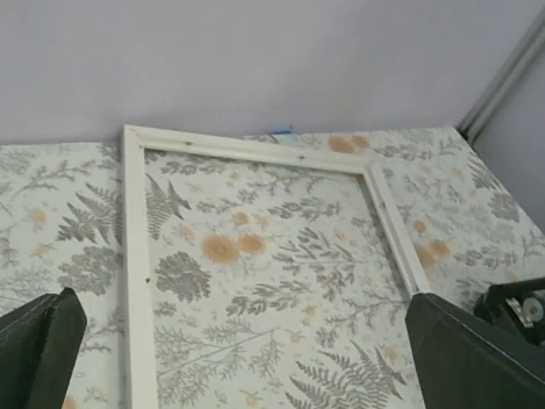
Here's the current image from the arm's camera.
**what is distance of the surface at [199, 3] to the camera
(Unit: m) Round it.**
0.61 m

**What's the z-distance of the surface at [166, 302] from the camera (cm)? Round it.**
57 cm

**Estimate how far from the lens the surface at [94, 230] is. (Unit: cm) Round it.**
60 cm

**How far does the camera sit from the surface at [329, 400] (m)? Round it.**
0.55 m

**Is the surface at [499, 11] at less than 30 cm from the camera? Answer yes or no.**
no

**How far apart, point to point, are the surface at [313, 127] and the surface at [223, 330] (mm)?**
386 mm

